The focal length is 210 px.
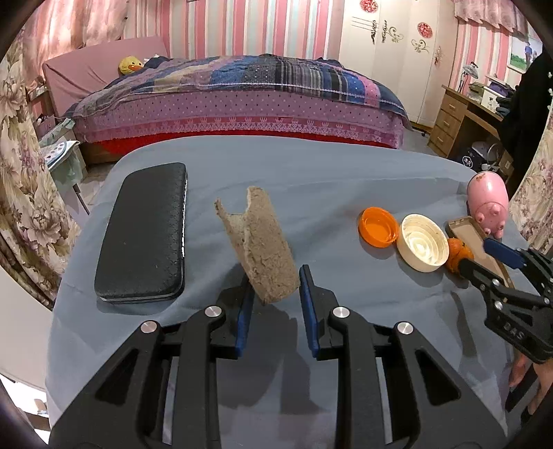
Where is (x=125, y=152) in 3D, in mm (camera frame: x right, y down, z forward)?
(-919, -411, 1022)

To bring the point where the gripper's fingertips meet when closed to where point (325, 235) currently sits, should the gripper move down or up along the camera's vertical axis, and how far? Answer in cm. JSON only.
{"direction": "up", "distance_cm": 2.2}

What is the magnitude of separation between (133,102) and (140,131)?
180mm

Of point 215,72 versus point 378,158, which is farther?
point 215,72

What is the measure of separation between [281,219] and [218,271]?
71 mm

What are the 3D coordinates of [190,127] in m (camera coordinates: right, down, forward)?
(-0.440, -0.473, 0.959)

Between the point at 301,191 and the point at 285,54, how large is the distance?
286.2 cm

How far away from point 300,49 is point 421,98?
1.66 m

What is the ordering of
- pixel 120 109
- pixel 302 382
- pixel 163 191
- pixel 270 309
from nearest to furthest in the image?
pixel 302 382 < pixel 270 309 < pixel 163 191 < pixel 120 109

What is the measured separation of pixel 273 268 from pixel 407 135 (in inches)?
97.43

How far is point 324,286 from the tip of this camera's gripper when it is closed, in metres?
0.04

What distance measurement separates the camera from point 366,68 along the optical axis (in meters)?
1.74

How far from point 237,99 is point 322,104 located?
39.8 centimetres

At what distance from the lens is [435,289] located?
0.15 metres

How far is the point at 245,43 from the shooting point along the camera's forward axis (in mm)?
2023

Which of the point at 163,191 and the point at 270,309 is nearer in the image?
the point at 270,309

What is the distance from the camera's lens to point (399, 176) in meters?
0.24

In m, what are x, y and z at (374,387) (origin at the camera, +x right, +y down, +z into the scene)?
(0.025, 0.044, 0.038)

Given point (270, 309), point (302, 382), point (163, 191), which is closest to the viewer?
point (302, 382)

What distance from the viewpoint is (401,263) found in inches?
6.49

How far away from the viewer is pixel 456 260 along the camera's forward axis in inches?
5.86

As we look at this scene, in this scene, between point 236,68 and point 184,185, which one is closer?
point 184,185

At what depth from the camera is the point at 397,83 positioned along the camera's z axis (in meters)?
1.80

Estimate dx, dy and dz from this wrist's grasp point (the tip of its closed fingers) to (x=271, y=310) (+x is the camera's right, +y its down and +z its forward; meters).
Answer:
(-0.003, 0.026, 0.003)

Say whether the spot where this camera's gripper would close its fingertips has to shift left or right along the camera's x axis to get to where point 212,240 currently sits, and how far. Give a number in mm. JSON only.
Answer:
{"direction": "left", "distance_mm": 51}

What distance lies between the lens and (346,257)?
0.545ft

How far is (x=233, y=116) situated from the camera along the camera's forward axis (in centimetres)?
93.5
